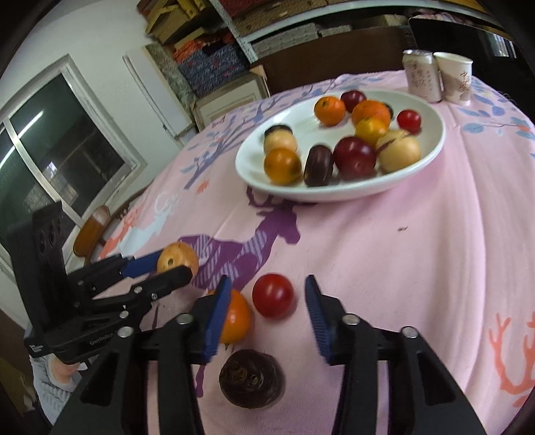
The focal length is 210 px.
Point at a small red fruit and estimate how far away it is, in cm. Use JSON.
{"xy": [273, 295], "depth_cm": 12.1}
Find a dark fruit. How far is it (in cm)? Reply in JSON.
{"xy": [251, 378], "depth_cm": 9.4}
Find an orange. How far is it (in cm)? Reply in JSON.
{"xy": [236, 317], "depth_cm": 12.4}
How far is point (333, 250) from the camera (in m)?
0.15
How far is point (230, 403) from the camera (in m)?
0.10
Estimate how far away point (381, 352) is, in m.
0.06
